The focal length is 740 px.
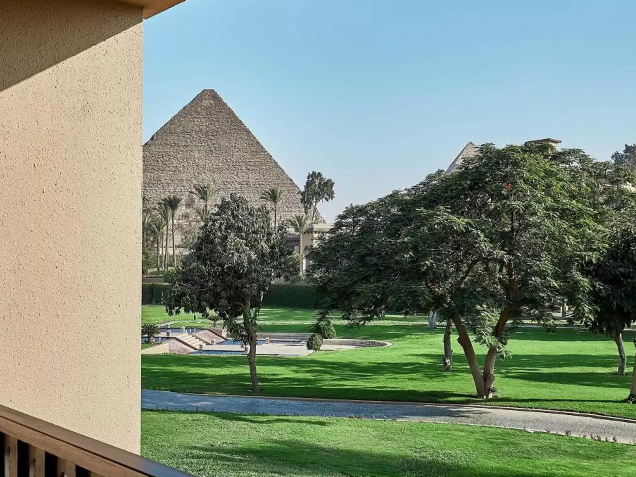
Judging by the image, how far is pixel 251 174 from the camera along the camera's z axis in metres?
62.3

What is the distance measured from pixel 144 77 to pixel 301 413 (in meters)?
10.1

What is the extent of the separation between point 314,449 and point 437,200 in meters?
5.10

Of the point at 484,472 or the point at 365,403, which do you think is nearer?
the point at 484,472

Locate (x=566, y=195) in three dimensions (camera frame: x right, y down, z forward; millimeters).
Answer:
(4375, -757, 13089)

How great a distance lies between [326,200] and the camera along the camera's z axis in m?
53.3

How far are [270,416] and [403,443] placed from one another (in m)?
2.28

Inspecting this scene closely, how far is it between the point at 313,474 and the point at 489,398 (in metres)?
5.22

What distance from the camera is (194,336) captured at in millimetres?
23150

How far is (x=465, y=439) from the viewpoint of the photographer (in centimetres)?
1043

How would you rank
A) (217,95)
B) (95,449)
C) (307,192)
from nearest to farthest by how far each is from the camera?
1. (95,449)
2. (307,192)
3. (217,95)

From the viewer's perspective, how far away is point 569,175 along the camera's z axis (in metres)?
14.0

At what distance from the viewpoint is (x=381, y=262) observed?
1283cm

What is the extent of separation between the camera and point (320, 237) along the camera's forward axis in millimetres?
15165

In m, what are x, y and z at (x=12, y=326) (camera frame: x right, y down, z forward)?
(-0.73, 0.21, 1.78)

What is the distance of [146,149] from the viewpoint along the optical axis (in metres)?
61.6

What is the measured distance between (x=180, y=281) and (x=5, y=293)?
37.2ft

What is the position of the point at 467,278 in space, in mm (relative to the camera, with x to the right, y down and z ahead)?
(2475, 660, 12231)

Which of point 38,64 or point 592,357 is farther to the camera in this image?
point 592,357

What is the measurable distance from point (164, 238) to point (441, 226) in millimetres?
37189

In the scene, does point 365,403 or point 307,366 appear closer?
point 365,403

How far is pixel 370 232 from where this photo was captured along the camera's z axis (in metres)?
13.6

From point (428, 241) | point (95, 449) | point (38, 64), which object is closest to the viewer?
point (95, 449)
